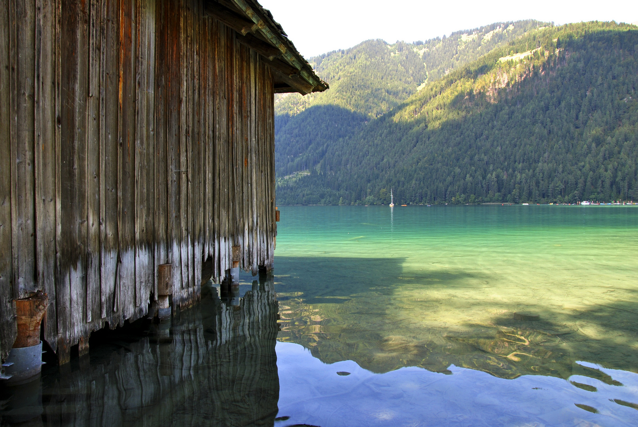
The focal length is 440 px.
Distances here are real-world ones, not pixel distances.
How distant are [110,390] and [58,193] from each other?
1889mm

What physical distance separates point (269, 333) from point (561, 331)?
410 cm

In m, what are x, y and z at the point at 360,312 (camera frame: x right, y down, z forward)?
(0.70, 1.67, 7.38)

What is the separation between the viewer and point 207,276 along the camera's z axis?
8.28 meters

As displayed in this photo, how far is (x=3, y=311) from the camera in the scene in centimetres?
341

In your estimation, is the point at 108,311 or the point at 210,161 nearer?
the point at 108,311

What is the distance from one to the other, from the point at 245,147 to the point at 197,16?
2536 millimetres

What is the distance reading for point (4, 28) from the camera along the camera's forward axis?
11.2ft

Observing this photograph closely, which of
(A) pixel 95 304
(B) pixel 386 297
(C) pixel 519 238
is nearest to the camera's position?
(A) pixel 95 304

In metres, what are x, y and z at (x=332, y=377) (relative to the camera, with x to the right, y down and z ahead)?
(0.14, 1.73, 4.64)

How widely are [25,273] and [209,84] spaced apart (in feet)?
14.1

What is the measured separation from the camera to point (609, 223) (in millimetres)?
35656

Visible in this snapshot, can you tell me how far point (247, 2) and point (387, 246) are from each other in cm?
1463

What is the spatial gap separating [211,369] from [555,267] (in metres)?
11.1

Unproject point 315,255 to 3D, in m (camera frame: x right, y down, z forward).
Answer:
(-0.11, 1.52, 15.94)

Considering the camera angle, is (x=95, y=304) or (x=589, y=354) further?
(x=589, y=354)

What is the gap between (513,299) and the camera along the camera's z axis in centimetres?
830

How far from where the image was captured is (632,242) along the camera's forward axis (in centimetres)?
1994

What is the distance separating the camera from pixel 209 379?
14.8ft

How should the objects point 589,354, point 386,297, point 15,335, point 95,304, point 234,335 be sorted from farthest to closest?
point 386,297 → point 234,335 → point 589,354 → point 95,304 → point 15,335

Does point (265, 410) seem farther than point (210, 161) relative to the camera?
No

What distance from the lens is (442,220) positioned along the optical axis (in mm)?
44344

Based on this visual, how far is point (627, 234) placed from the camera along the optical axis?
24.7 metres
